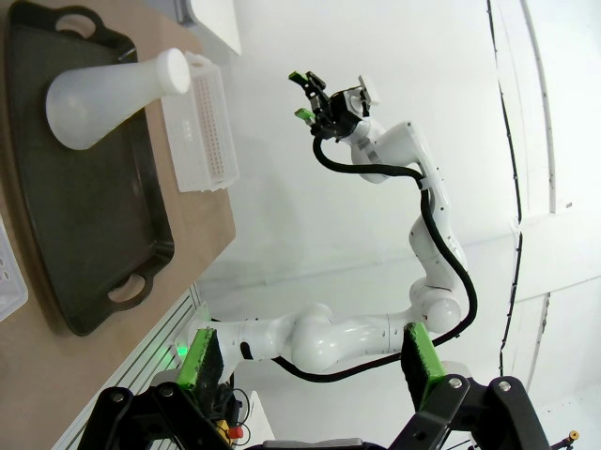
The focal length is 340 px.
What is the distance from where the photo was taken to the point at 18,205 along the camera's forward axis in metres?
0.265

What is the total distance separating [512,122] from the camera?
127.5 centimetres

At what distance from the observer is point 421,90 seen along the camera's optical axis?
129.7 cm

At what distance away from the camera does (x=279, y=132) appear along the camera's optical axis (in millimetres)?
1434

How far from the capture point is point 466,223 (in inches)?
57.28

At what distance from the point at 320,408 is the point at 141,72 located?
6.568 feet

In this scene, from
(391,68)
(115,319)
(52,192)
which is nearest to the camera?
(52,192)

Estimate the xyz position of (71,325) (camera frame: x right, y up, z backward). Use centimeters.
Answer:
(-24.5, -10.3, -29.7)

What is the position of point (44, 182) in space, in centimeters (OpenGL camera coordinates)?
(-28.9, 5.4, -30.6)

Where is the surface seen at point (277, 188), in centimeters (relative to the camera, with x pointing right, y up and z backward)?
(-10.2, 18.5, -152.5)

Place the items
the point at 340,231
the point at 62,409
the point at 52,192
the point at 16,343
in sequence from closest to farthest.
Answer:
1. the point at 16,343
2. the point at 62,409
3. the point at 52,192
4. the point at 340,231

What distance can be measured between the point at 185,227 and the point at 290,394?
1526mm

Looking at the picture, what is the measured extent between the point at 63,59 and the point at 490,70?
5.006 ft

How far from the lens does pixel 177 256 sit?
2.015ft

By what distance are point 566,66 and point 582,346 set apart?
1.759 m

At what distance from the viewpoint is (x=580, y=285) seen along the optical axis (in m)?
1.478

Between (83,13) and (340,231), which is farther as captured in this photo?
(340,231)

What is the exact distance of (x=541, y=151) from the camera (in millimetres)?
1292

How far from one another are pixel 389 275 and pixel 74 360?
1472 mm

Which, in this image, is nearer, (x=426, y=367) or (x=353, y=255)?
(x=426, y=367)

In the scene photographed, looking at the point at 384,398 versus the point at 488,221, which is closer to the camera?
the point at 488,221

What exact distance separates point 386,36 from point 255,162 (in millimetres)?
802

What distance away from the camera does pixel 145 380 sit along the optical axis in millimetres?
621
